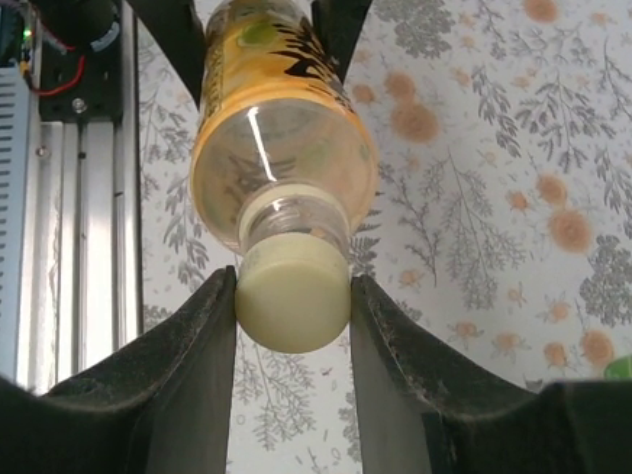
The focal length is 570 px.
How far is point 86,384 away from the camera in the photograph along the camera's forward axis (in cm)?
7.6

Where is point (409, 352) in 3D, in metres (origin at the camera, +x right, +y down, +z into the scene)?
(0.015, 0.019, 0.094)

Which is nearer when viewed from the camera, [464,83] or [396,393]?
[396,393]

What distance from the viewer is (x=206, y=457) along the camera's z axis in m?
0.10

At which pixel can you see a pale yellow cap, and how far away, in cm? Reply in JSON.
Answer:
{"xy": [293, 289], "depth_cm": 13.7}

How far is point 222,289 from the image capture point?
0.13 m

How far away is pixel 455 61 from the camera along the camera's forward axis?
22.63 inches

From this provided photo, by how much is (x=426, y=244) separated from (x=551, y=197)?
13.5 centimetres

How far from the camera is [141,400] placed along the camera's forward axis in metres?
0.07

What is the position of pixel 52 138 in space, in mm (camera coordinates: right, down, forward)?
(-228, -85, 483)

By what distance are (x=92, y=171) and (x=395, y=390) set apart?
452mm

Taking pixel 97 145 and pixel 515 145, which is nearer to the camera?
pixel 97 145

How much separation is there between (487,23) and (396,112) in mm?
161

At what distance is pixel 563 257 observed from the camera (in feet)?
1.69

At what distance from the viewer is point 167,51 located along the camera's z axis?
24.3 cm

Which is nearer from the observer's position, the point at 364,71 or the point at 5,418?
the point at 5,418

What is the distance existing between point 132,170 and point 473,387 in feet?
1.48

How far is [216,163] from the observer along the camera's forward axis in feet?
0.56
